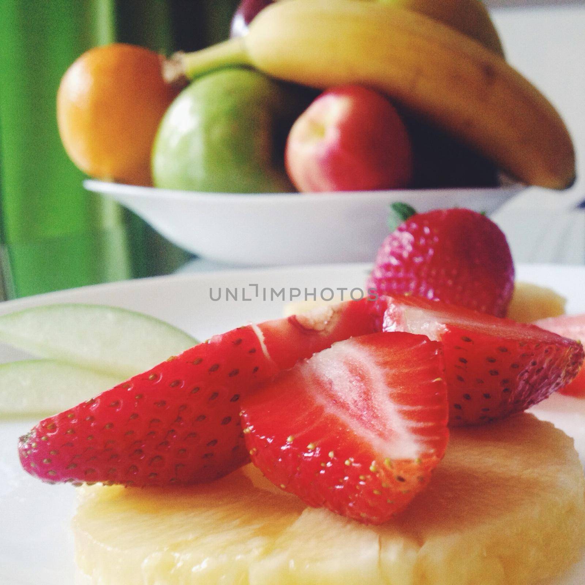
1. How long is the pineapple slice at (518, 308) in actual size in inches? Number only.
3.3
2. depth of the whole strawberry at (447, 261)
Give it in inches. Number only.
11.1
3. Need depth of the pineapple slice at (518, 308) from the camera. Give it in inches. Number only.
11.7
